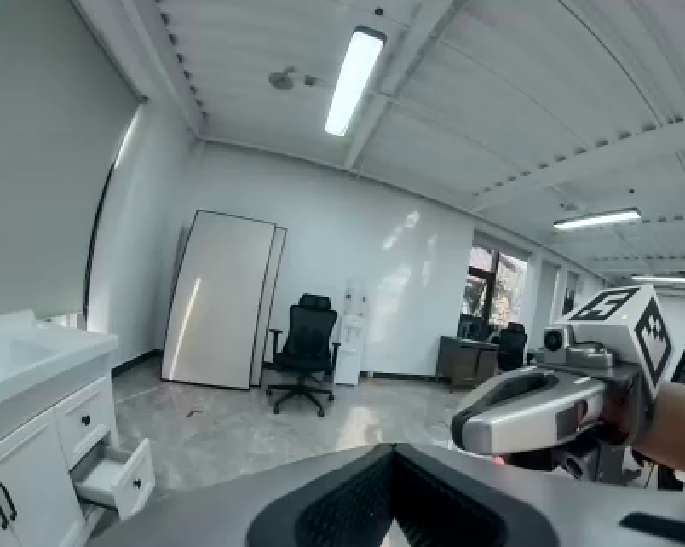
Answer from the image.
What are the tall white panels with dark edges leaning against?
The white wall
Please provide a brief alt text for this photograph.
White room with office chairs, cabinet and grippers
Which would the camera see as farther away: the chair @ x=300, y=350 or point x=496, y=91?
The chair @ x=300, y=350
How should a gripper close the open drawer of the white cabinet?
Push gently on the middle of the drawer front until it slides fully shut.
